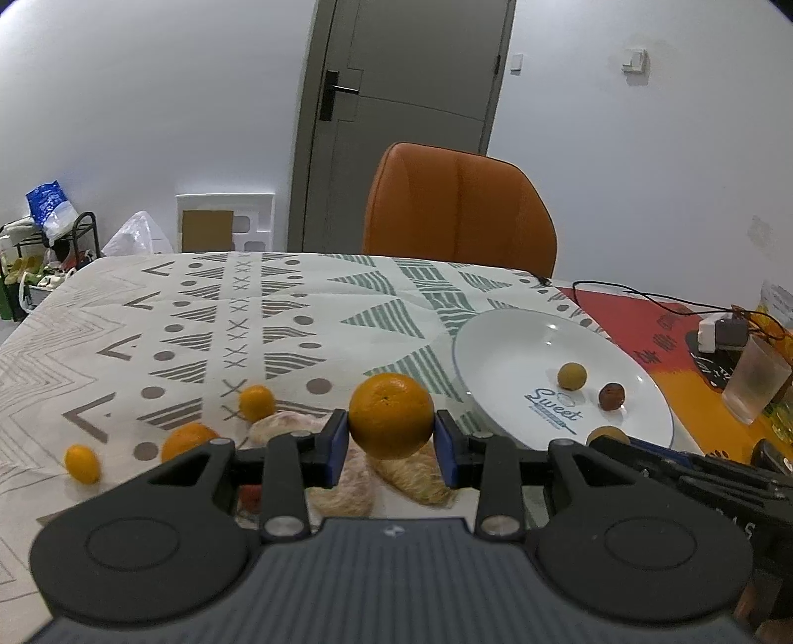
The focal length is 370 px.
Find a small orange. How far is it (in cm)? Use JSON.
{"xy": [257, 401], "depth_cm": 22.4}
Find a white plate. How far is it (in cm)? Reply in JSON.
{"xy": [510, 354], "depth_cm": 33.2}
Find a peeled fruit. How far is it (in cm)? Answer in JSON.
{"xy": [571, 376], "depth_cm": 30.4}
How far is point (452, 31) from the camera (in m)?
1.252
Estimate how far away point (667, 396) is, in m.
0.346
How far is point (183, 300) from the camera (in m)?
0.338
